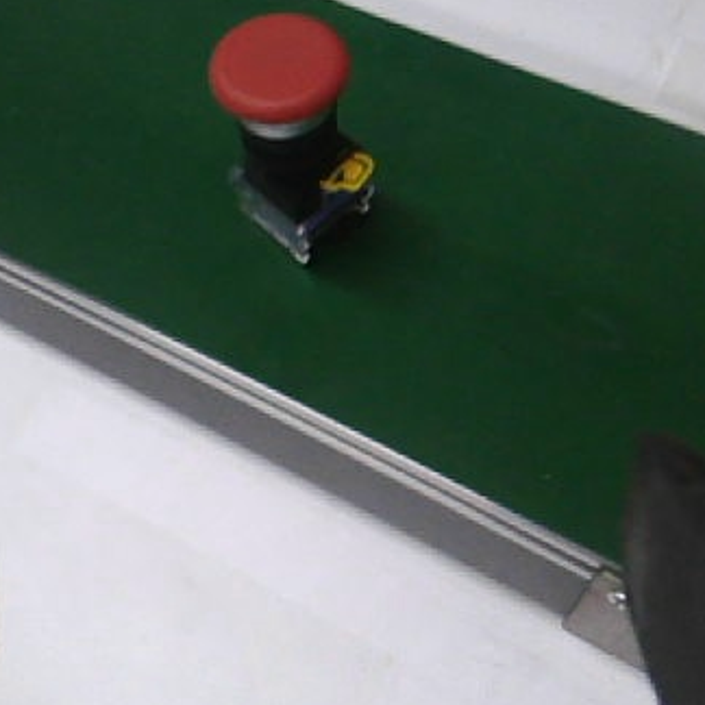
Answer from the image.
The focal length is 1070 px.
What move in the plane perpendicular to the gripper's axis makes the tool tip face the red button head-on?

left 8mm; up 12mm

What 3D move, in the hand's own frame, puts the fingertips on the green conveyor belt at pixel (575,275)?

right 82mm; down 56mm; forward 209mm

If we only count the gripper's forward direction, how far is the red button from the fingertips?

190mm

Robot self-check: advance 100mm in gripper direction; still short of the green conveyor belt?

yep

